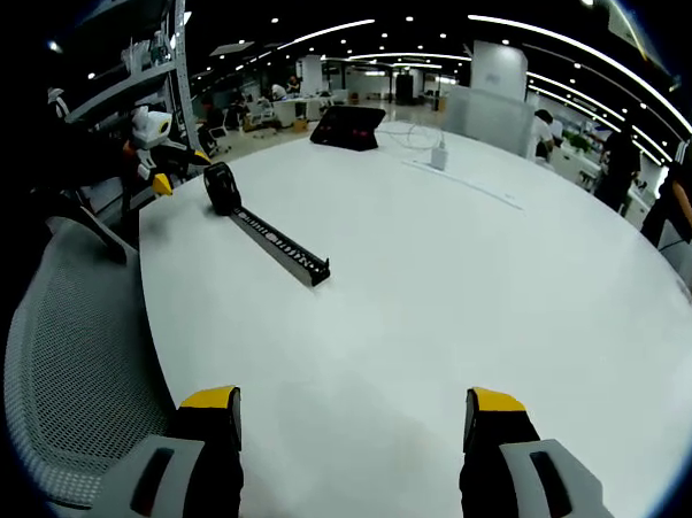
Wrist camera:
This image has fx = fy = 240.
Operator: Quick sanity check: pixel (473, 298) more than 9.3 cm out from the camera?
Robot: yep
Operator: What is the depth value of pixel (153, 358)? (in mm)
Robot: 185
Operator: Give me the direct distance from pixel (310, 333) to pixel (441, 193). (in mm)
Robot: 341
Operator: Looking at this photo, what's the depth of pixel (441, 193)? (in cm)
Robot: 40.7
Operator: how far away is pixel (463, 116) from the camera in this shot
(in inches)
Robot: 36.4
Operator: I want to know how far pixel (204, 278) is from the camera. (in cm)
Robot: 26.8
